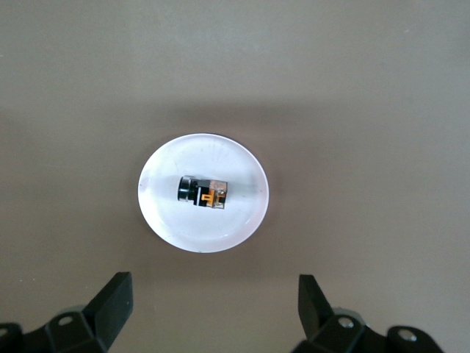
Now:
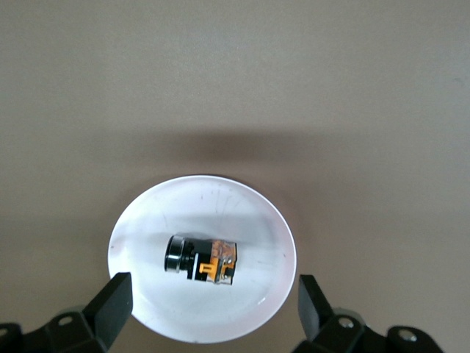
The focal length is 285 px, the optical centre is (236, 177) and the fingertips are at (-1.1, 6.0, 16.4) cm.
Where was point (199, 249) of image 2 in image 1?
[201, 184]
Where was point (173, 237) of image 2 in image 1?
[183, 178]
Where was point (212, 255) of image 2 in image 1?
[210, 188]
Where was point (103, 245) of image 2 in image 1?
[134, 184]
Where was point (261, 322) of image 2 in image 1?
[244, 238]
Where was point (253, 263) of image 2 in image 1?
[239, 197]
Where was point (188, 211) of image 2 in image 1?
[192, 159]
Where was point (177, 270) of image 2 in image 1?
[186, 199]
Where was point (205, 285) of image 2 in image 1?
[205, 209]
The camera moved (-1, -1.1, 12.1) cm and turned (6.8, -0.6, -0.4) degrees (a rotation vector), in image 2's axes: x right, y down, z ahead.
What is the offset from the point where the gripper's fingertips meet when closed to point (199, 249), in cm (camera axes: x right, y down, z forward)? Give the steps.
In image 1: (201, 184)
Lens distortion: small
With the camera's turn undone = (201, 184) rotated by (-6.8, 0.6, 0.4) degrees = (204, 218)
Shift in y = 218 - 249 = -31 px
Pixels from centre = 218 - 177 = 41 px
Depth = (focal length * move down - pixels from centre * move ahead) / shift = (285 * (-1.1) - 41 * 12.1) / (-31) = (-313.5 - 496.1) / (-31) = -809.6 / (-31) = 26.1 cm
Right of the camera = (x - centre x) * depth / focal length = (199 - 236) * 26.1 / 285 = -3.4 cm
Down from the camera = (y - centre y) * depth / focal length = (249 - 177) * 26.1 / 285 = 6.6 cm
Offset = (right, down, depth) - fingertips = (-3.4, 6.6, 26.1) - (-1.1, 6.0, 16.4) = (-2.3, 0.6, 9.7) cm
Is that point where the fingertips would close? no
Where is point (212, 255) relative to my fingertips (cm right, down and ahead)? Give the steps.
In image 1: (210, 188)
Lens distortion: small
With the camera's turn undone = (210, 188) rotated by (-6.8, 0.6, 0.4) degrees = (213, 222)
Shift in y = 222 - 255 = -33 px
Pixels from centre = 222 - 177 = 45 px
Depth = (focal length * move down - pixels from centre * move ahead) / shift = (285 * (-1.1) - 45 * 12.1) / (-33) = (-313.5 - 544.5) / (-33) = -858 / (-33) = 26.0 cm
Right of the camera: about -2.3 cm
Down from the camera: about 7.0 cm
Offset = (right, down, depth) - fingertips = (-2.3, 7.0, 26.0) - (-1.1, 6.0, 16.4) = (-1.2, 1.0, 9.6) cm
Is that point where the fingertips would close? no
